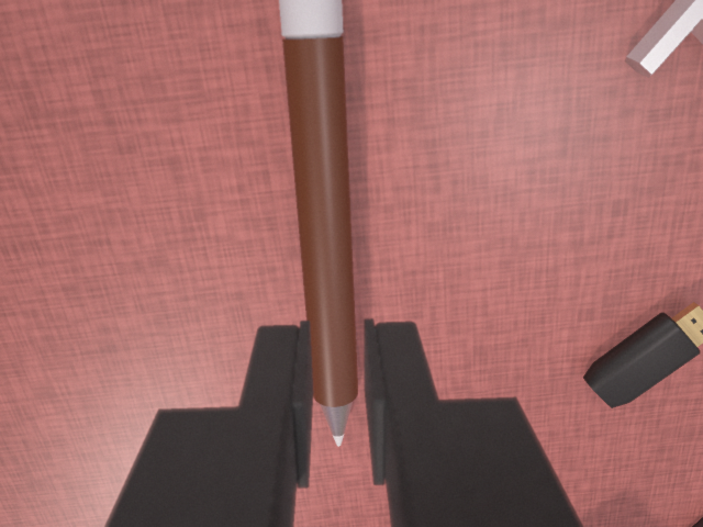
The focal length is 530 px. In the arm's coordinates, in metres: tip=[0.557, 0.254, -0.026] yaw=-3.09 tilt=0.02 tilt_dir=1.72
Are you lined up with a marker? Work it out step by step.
Marker: pixel (323, 197)
Spot straight below the gripper: (334, 253)
Offset right in the image ≈ -0.003 m
Offset up in the image ≈ 0.016 m
Image right, in the arm's axes = (cos(yaw), sin(yaw)) = (cos(-3.09), sin(-3.09)) = (-0.999, -0.052)
Image up, in the arm's axes = (-sin(yaw), cos(yaw)) = (0.052, -0.999)
Move = offset right × image right + offset up × image up = -0.003 × (-0.999, -0.052) + 0.016 × (0.052, -0.999) = (0.004, -0.016) m
New position = tip + move = (0.557, 0.254) + (0.004, -0.016) = (0.561, 0.238) m
Length of the move = √(0.004² + (-0.016)²) = 0.016 m
Lined up (within 0.02 m)? 0.016 < 0.02, so yes
